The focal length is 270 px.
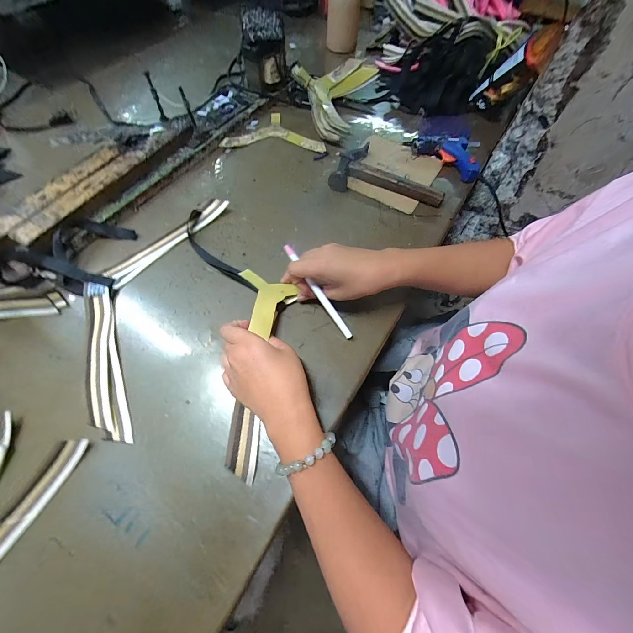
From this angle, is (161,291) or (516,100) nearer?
(161,291)

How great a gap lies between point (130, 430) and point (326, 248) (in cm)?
29.9

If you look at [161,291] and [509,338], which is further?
[161,291]

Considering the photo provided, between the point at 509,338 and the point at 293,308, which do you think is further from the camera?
the point at 293,308

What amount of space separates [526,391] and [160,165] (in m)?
0.59

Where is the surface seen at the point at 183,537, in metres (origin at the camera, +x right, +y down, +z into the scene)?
(-0.127, 0.210, 0.257)

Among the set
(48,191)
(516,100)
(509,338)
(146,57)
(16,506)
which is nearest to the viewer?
(509,338)

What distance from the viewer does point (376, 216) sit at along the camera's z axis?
1.478ft

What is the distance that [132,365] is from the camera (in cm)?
33.1

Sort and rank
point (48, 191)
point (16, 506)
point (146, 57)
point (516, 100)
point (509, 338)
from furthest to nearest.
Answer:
point (146, 57)
point (516, 100)
point (48, 191)
point (16, 506)
point (509, 338)

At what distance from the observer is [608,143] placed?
0.37 meters

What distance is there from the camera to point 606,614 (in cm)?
10.6

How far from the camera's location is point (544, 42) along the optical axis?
20.20 inches

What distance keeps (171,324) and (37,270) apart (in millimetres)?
217

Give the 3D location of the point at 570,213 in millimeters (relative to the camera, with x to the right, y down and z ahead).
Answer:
(259, -106, 276)

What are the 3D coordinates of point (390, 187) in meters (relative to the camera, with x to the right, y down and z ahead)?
(0.129, -0.226, 0.471)

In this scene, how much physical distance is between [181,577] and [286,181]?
0.54 metres

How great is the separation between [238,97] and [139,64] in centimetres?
27.1

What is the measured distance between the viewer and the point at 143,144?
18.29 inches

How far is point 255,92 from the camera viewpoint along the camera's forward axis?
57.0 cm

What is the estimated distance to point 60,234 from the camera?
1.259 feet

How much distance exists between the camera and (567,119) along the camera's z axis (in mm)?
369

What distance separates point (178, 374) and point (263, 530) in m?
0.19
